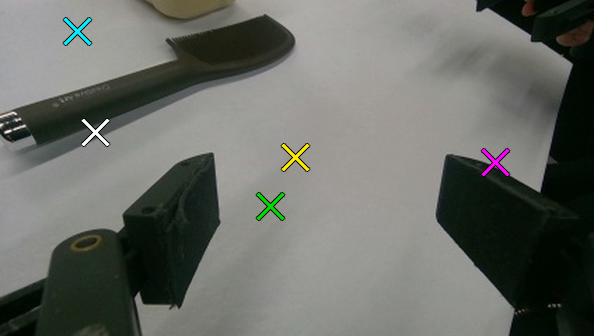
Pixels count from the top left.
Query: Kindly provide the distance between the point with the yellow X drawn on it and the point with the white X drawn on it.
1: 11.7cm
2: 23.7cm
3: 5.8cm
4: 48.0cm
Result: 1: 11.7cm
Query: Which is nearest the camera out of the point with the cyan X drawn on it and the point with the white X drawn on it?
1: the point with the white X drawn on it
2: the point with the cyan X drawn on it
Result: 1: the point with the white X drawn on it
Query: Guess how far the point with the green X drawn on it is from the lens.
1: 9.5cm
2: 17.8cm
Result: 2: 17.8cm
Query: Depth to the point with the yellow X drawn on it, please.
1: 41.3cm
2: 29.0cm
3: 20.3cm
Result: 3: 20.3cm
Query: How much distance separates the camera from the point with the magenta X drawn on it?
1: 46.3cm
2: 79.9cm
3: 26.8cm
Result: 3: 26.8cm
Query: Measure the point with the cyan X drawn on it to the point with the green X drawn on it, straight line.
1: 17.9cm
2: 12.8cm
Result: 1: 17.9cm
